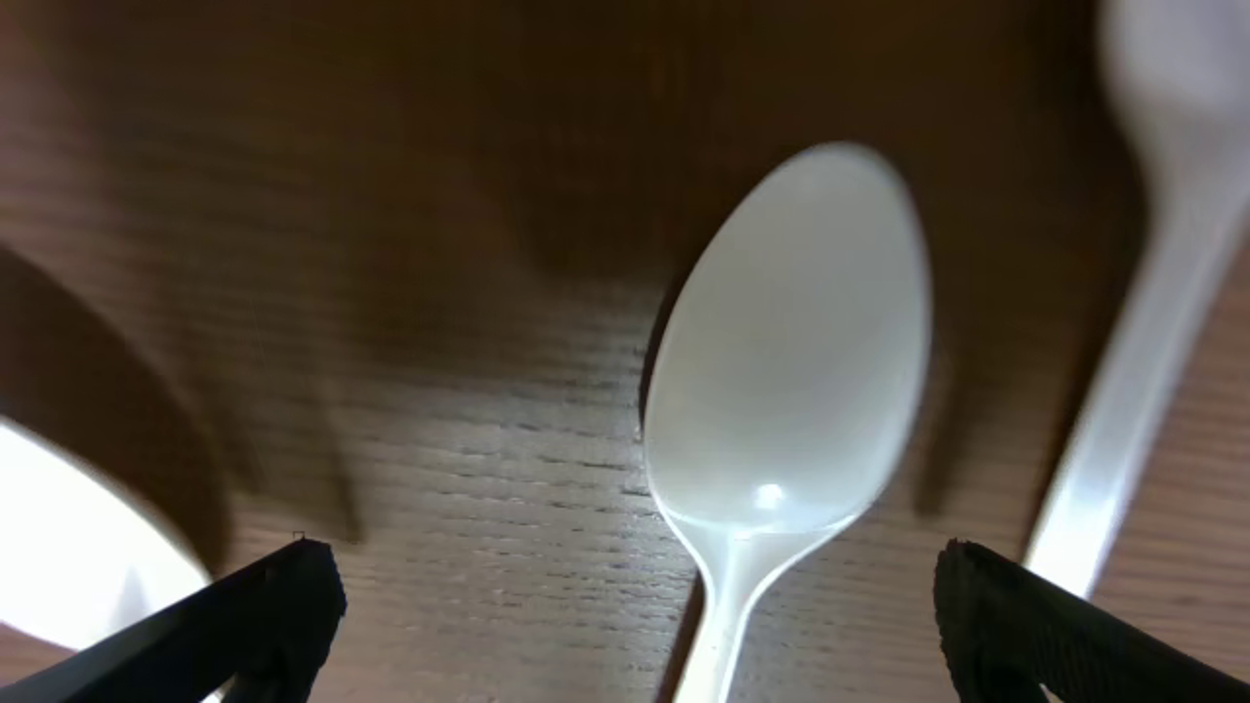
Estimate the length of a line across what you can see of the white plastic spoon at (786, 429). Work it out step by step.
Real size ≈ 3.8 cm
Endpoints: (651, 383), (893, 467)
Size in pixels = sqrt((893 - 651)^2 + (467 - 383)^2) = 256 px
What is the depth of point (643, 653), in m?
0.117
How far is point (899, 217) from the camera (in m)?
0.077
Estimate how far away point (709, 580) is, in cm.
10.7
